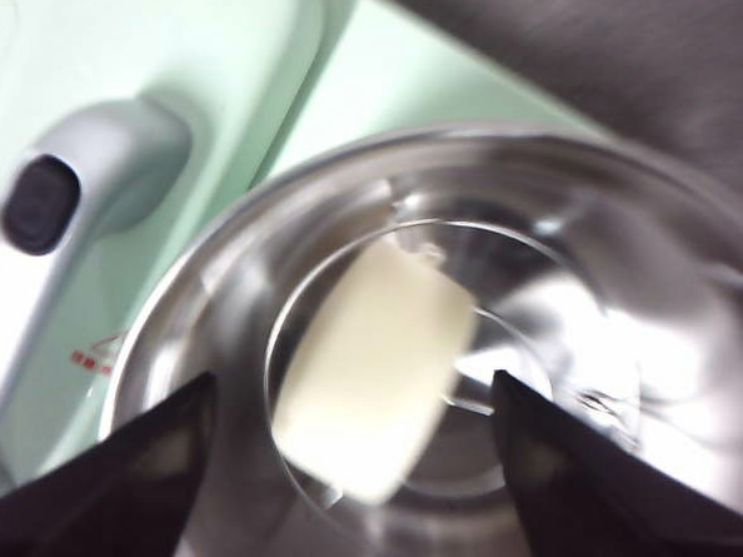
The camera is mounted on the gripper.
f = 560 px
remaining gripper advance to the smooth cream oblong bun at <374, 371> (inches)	0.3
